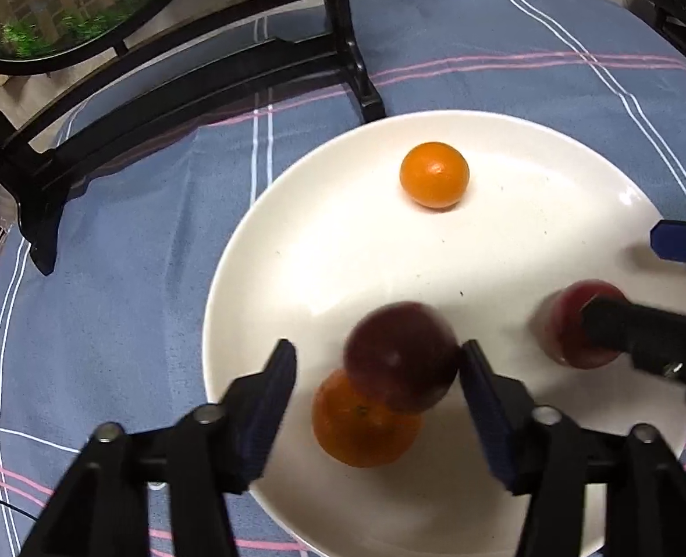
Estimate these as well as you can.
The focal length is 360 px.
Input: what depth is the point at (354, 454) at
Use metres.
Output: About 0.127 meters
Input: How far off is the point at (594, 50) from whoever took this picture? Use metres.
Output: About 0.231 meters
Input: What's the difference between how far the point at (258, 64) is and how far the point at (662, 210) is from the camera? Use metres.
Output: About 0.080 meters
